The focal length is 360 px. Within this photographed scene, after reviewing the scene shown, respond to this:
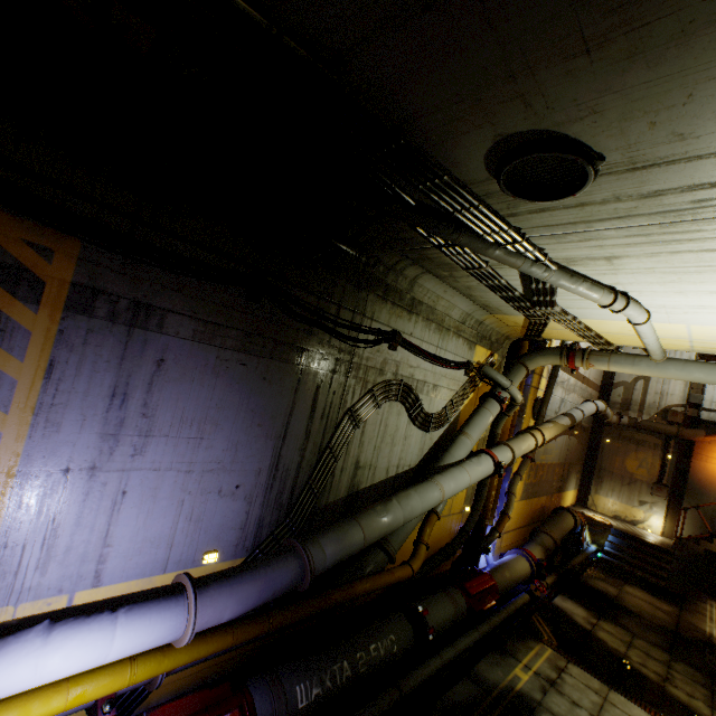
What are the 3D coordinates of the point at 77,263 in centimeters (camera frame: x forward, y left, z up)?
(352, 276, 93)

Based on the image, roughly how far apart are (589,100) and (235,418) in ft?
15.8

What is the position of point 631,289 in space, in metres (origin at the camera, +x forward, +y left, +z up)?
(5.26, -4.02, 1.01)

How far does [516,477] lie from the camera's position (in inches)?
453

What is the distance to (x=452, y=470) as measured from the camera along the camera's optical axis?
718 cm

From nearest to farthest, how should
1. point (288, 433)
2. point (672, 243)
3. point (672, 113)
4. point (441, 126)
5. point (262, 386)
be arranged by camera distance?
point (672, 113) < point (441, 126) < point (672, 243) < point (262, 386) < point (288, 433)

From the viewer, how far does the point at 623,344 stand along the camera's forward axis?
8375 millimetres

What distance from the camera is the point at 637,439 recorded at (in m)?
17.4

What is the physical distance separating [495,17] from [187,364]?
420 centimetres

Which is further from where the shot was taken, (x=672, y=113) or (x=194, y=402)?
(x=194, y=402)

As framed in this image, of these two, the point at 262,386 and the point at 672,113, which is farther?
the point at 262,386

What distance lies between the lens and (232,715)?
4.15 metres

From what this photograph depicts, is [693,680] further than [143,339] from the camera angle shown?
Yes

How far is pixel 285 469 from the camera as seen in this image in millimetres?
5586

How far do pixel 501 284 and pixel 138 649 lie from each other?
654 cm

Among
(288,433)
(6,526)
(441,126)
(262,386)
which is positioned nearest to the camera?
(441,126)

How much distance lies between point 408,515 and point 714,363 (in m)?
7.39

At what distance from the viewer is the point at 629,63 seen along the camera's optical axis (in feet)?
6.97

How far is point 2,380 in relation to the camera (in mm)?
3270

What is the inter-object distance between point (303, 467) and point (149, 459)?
2.33m

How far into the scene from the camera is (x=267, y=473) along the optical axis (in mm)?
5371

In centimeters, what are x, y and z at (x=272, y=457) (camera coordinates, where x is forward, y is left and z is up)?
(539, 129, -149)

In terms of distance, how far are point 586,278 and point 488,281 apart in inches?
56.1
